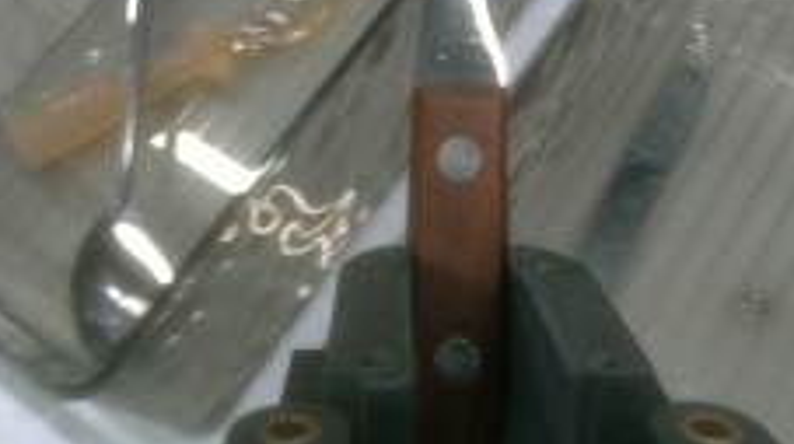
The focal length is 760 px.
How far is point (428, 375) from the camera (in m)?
0.090
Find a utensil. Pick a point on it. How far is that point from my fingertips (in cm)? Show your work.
Where the fingertips would meet: at (450, 313), depth: about 11.2 cm
Utensil: at (456, 211), depth: about 8.9 cm
Forward = object depth - fingertip depth = 8.9 - 11.2 = -2.3 cm
Right of the fingertips: about -0.1 cm
Down from the fingertips: about -1.4 cm
Straight-line distance = sqrt(forward^2 + right^2 + down^2) = sqrt((-2.3)^2 + (-0.1)^2 + (-1.4)^2) = 2.7 cm
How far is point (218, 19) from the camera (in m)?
0.286
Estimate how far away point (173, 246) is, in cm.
25.4
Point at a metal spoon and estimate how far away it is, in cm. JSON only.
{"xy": [124, 232], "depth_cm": 25.8}
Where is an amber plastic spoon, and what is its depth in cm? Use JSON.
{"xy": [176, 75], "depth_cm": 26.8}
